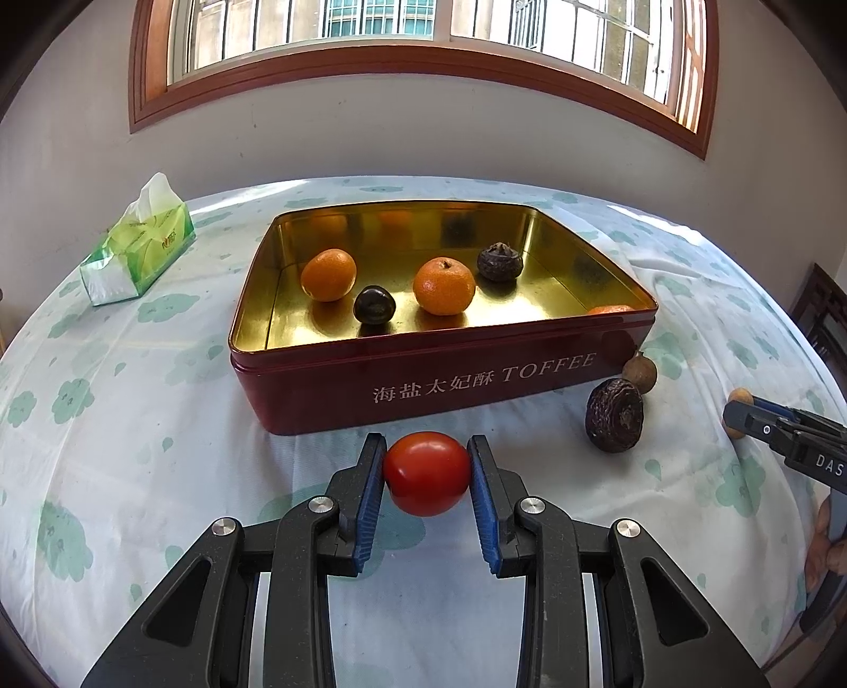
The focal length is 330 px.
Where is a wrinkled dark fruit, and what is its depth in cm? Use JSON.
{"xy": [615, 405], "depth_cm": 13.5}
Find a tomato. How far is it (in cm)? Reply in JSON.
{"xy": [424, 467], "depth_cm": 10.0}
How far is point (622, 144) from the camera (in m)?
0.554
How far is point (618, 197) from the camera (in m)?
0.653
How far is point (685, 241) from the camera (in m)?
0.491
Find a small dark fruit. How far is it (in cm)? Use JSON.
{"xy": [498, 263], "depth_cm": 24.2}
